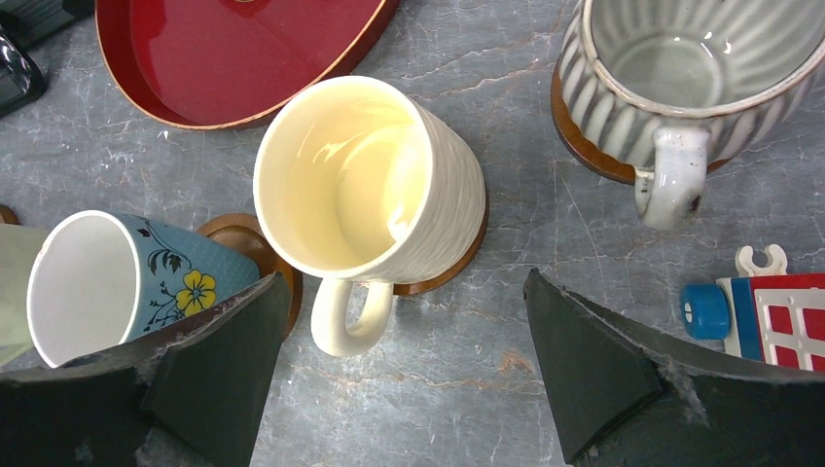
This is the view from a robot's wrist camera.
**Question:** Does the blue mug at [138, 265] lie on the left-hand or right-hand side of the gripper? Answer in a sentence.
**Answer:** From the hand's current position, the blue mug at [138, 265] is to the left.

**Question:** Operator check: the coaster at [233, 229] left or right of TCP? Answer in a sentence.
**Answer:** To bring the tool in line with the coaster at [233, 229], nudge it left.

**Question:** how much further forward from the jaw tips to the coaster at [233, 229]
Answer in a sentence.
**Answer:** The approach-axis offset between the TCP and the coaster at [233, 229] is 11.6cm.

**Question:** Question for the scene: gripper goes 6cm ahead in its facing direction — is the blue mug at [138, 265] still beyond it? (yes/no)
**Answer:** no

